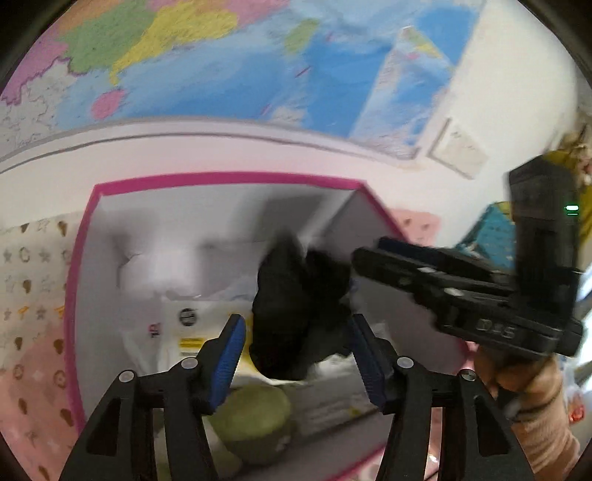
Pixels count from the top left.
Q1. Tell me how far into the scene the surface at column 305, row 393 sits, measured from the camera. Use cm. Round it.
A1. 17 cm

Q2. Compared to the open pink box at column 217, row 179, how much farther from the lens is the surface at column 406, row 96 in cm? Round it. (Use 'unknown' if it's out of view.)
A2. 3 cm

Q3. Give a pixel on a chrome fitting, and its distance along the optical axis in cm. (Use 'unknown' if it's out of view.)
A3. unknown

Q4. Taking 50 cm as the threshold, is the surface at column 309, row 158 beyond it from the camera?
A4. No

Q5. Point to a white packet, then give the depth in cm. (Use 'unknown' if it's out of view.)
A5. column 192, row 332, 17 cm

